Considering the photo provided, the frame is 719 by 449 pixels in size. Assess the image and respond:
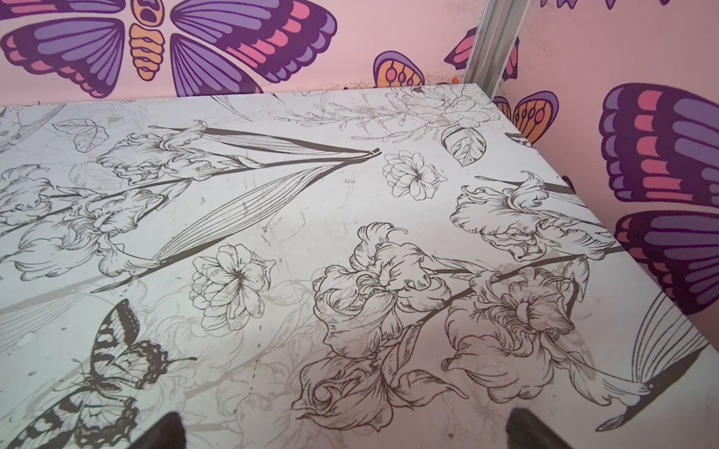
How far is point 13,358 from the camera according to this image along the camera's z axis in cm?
17.0

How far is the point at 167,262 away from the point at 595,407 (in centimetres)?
27.6

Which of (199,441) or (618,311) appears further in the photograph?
(618,311)

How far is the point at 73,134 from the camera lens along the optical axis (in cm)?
31.0

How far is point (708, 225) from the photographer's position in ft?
0.82

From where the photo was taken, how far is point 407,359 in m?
0.19

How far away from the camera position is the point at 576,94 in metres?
0.35

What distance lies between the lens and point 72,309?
193mm

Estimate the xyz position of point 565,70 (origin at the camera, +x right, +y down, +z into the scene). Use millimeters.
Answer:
(214, -149, 361)

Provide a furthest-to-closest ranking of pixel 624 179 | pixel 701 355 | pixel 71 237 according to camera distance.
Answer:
1. pixel 624 179
2. pixel 71 237
3. pixel 701 355

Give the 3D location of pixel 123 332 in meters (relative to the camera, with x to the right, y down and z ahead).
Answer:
(-0.140, 0.060, 0.186)

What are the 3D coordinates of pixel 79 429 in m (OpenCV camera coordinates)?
(-0.138, 0.094, 0.151)

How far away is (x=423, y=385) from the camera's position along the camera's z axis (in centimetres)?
18.1

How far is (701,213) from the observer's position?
0.25 meters

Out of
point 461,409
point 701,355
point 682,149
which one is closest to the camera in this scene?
point 461,409

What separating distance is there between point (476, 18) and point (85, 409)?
515 mm

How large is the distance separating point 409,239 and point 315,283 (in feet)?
0.26

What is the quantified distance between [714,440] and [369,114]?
0.35m

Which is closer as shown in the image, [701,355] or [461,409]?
[461,409]

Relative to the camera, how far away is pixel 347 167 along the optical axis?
1.015 ft

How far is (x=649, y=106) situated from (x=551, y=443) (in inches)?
12.38

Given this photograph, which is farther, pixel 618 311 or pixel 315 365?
pixel 618 311

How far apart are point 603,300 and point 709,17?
0.20m
